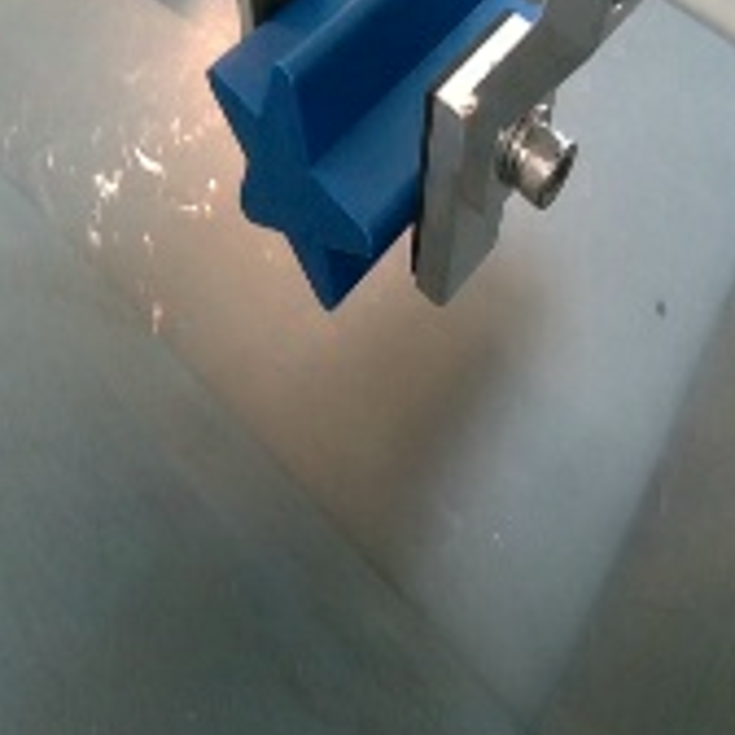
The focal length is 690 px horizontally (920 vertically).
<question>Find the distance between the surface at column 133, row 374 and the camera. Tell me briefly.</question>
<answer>I'd estimate 16.7 cm.</answer>
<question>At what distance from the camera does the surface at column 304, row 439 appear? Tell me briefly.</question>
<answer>18.9 cm.</answer>
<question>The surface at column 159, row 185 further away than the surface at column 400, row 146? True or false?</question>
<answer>True.</answer>
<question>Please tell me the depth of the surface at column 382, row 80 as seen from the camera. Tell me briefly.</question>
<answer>About 13.6 cm from the camera.</answer>
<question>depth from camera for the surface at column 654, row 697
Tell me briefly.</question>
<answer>Its depth is about 13.7 cm.</answer>
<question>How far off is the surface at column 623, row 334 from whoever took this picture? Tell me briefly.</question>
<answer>20.7 cm.</answer>
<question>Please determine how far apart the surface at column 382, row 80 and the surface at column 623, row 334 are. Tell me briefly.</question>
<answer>Close to 10.8 cm.</answer>
